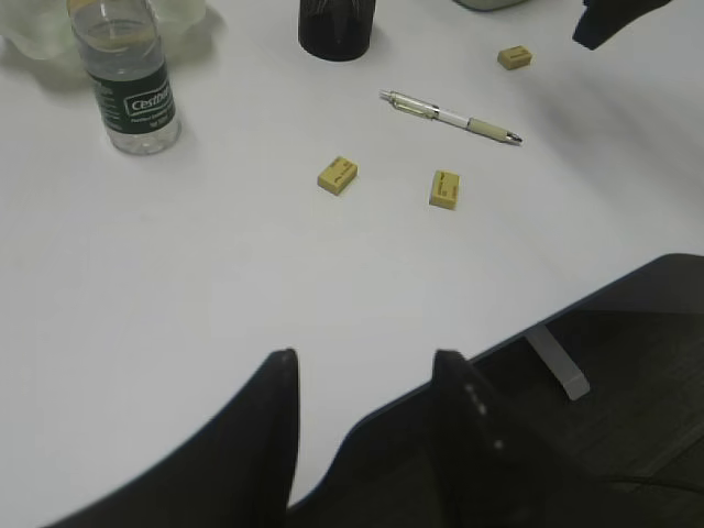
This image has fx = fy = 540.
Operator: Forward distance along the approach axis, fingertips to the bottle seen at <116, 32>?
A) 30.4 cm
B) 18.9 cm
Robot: A) 30.4 cm
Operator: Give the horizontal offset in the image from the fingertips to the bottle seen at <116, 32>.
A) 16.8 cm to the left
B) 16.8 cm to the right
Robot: A) 16.8 cm to the left
